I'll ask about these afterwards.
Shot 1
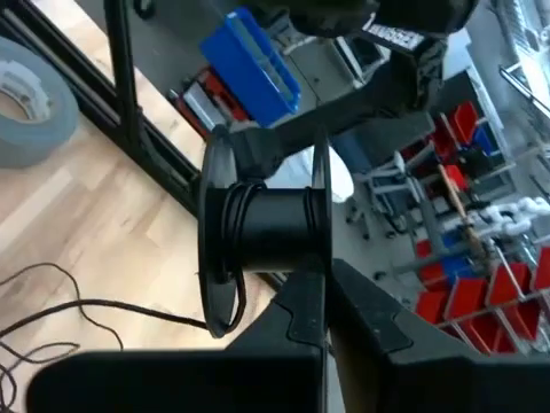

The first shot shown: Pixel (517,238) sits 3.1 meters from the camera.
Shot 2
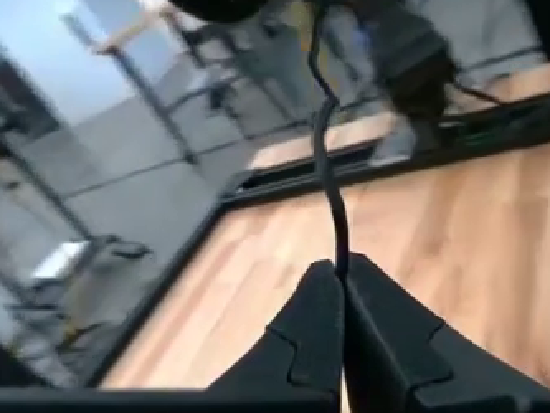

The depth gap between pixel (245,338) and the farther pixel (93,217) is 3.4 meters.
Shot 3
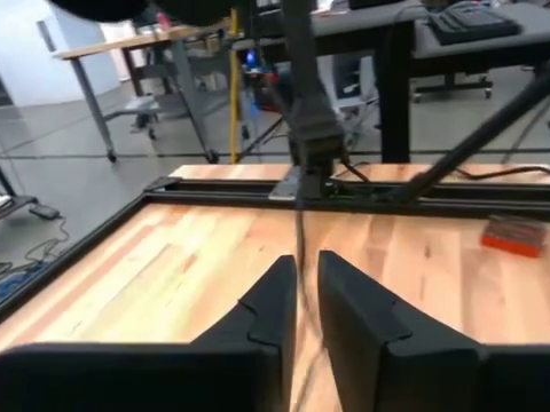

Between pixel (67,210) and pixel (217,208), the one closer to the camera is pixel (217,208).
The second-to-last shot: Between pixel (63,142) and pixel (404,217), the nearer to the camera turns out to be pixel (404,217).
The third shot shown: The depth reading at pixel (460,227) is 0.5 meters.
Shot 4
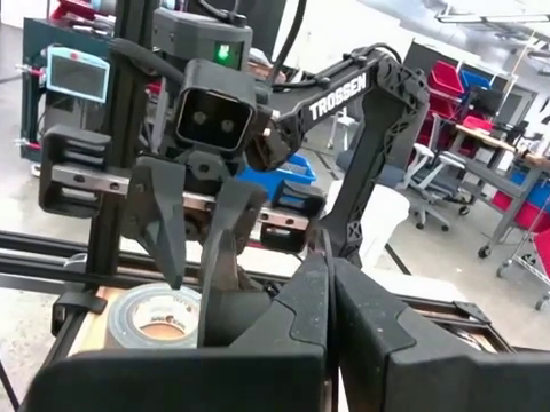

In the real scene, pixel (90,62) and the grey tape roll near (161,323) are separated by 1.9 meters, point to point.
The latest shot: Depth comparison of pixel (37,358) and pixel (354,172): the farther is pixel (37,358).
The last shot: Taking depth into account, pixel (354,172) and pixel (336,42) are 4.6 meters apart.
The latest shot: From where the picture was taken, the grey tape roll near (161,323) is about 0.5 meters away.
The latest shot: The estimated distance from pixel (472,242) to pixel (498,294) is 1.0 meters.
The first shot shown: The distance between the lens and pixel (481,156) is 4.1 meters.
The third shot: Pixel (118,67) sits 5.0 meters from the camera.
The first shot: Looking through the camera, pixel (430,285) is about 3.3 meters away.
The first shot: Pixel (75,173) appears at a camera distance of 0.5 meters.
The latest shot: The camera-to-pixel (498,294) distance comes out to 2.7 meters.
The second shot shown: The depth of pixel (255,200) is 0.8 meters.
